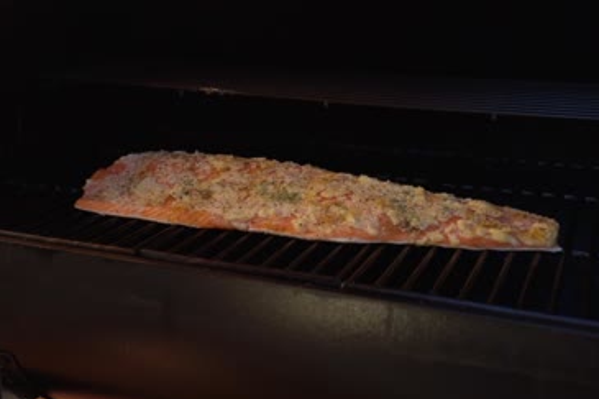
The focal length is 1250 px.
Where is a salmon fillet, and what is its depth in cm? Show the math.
Pixel: (302, 204)
Endpoints: (89, 181), (555, 230)
Span in the image = √((555 − 89)² + (230 − 181)²) = 469 px
Physical span ≈ 42.0 cm
Distance from the camera = focal length × physical span ÷ span in the image = 1250 × 42.0 ÷ 469 = 111.9 cm
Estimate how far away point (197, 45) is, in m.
1.182
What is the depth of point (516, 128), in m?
1.126
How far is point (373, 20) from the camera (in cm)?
109.1
